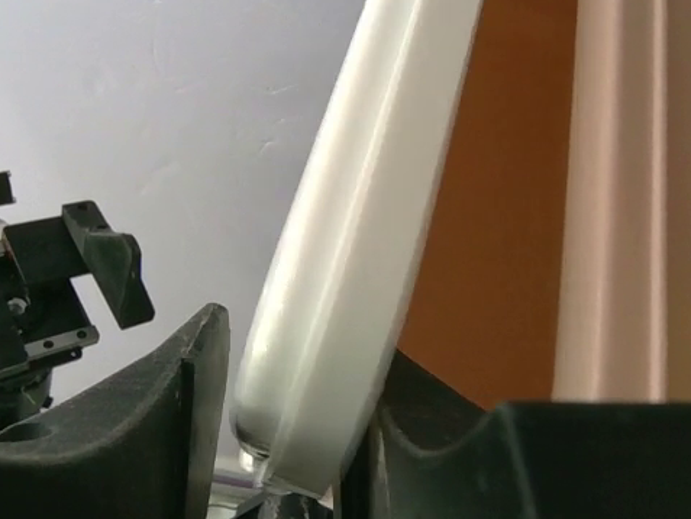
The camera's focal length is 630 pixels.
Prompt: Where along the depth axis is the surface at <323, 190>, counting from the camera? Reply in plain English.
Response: In this image, the depth of the surface at <323, 190> is roughly 0.096 meters.

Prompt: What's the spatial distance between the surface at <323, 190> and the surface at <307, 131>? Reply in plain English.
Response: As the crow flies, the surface at <323, 190> to the surface at <307, 131> is 0.580 meters.

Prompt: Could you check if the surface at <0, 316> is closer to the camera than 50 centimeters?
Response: Yep.

